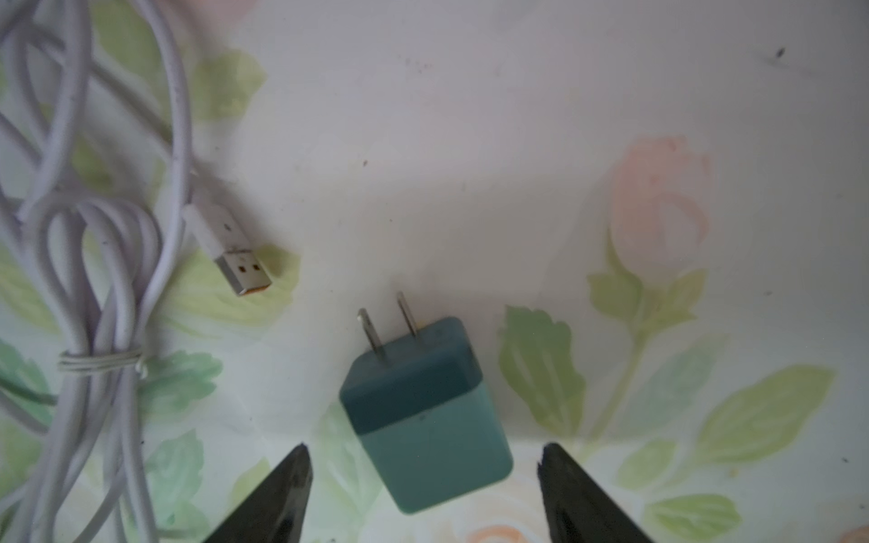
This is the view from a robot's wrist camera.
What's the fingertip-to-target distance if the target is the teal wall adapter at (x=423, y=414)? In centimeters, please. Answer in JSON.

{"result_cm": 1.4}

